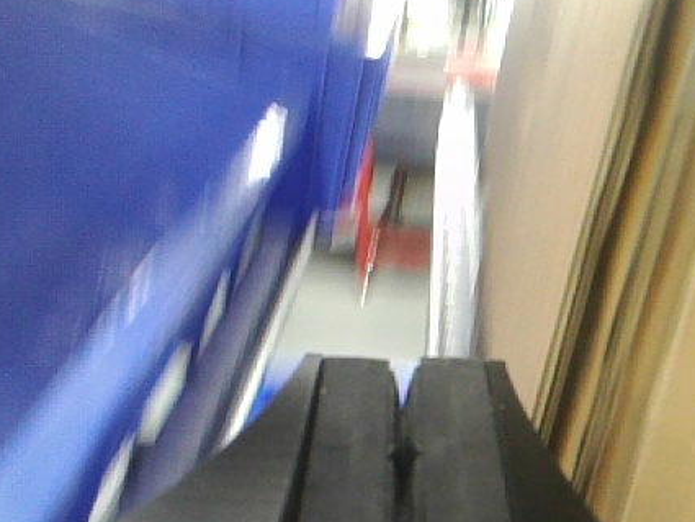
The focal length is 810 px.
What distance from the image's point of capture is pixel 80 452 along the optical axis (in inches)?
9.00

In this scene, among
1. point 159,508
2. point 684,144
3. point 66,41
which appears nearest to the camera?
point 159,508

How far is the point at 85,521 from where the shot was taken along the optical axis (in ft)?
0.81

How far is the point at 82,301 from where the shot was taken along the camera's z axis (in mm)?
533

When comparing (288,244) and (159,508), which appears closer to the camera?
(159,508)

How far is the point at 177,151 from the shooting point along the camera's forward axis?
60.6 cm

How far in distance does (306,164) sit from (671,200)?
48.1 centimetres

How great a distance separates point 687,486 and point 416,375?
146mm

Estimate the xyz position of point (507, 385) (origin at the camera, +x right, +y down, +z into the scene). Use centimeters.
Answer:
(2.2, 1.7, 11.0)

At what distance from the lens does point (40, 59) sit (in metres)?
0.60

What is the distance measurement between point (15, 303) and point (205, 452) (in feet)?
0.58

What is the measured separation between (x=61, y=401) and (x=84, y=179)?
41.8 centimetres

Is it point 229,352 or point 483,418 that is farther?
point 229,352

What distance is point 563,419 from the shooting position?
255 mm

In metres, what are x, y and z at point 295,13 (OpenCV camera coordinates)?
(-0.059, -0.279, 0.911)

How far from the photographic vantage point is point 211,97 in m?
0.60

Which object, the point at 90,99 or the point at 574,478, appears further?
the point at 90,99

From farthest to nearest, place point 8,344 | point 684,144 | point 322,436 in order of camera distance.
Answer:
point 8,344, point 684,144, point 322,436

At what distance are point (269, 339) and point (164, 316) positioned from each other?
0.29m

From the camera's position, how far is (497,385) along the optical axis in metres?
0.11

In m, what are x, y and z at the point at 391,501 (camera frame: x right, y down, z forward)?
(0.005, 0.026, 0.087)

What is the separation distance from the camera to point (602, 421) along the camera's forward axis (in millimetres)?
236
